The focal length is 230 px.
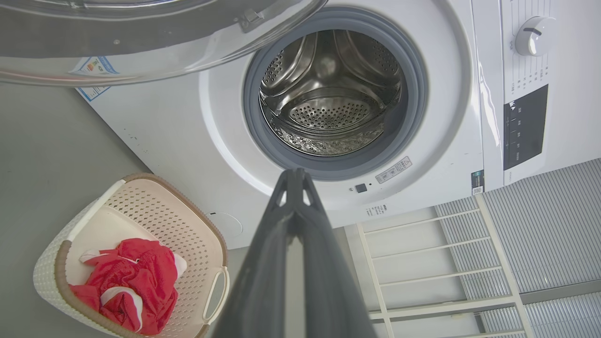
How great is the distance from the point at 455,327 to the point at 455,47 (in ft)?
5.476

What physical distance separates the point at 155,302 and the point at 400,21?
2.055 ft

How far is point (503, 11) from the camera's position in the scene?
31.7 cm

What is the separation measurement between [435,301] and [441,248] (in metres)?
0.328

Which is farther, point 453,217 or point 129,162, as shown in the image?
point 453,217

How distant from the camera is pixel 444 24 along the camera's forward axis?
1.109 feet

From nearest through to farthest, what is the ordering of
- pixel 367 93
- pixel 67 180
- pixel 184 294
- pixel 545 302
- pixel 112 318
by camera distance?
pixel 112 318
pixel 67 180
pixel 184 294
pixel 367 93
pixel 545 302

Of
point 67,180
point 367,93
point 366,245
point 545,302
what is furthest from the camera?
point 366,245

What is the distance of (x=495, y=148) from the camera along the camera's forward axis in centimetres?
43.8

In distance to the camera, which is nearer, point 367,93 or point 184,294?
point 184,294

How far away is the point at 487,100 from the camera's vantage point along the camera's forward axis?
38.9 cm

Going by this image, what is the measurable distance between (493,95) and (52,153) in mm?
811

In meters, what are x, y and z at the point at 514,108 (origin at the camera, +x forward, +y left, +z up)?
(0.395, -0.384, 0.097)

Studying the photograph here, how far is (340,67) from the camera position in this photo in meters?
0.756

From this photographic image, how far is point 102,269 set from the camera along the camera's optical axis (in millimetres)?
388

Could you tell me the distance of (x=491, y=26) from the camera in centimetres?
32.8

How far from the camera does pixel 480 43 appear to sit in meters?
0.341

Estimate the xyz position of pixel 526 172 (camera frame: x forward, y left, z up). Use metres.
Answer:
(0.470, -0.482, -0.022)

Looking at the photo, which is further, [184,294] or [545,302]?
[545,302]

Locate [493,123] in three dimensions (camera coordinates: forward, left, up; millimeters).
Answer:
(410, -355, 72)

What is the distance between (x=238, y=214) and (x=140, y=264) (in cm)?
24.0

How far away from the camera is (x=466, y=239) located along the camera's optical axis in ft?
4.519

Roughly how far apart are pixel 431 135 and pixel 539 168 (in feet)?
0.862
